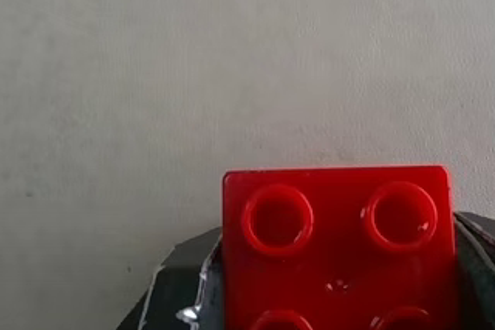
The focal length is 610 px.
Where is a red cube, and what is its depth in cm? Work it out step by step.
Pixel: (341, 262)
Endpoints: (227, 290), (457, 283)
Apparent size = √((457 - 227)² + (290 - 283)²) = 230 px
Real size ≈ 3.0 cm
Depth = focal length · real size / apparent size = 610 · 3.0 / 230 = 8.0 cm
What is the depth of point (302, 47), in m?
0.123
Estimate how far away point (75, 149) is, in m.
0.117
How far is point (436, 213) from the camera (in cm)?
8.1
